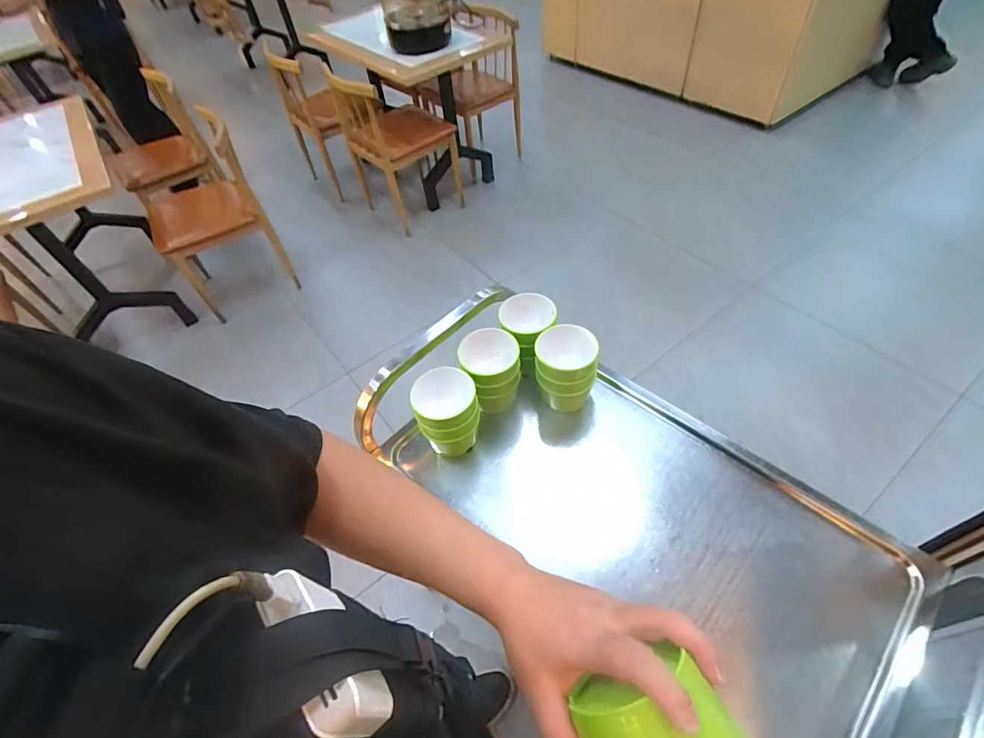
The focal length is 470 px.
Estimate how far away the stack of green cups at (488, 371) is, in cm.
89.9
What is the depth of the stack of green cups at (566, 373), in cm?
87.6
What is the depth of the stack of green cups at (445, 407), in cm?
85.5
